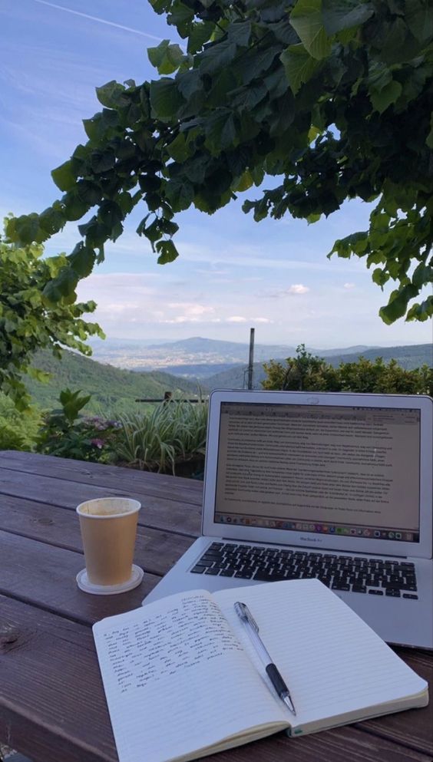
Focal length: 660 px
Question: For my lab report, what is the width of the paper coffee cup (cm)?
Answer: 6.1 centimeters

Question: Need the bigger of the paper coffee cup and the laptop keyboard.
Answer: the laptop keyboard

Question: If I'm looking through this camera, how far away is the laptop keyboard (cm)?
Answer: 79.2 centimeters

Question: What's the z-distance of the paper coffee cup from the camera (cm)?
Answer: 75.3 centimeters

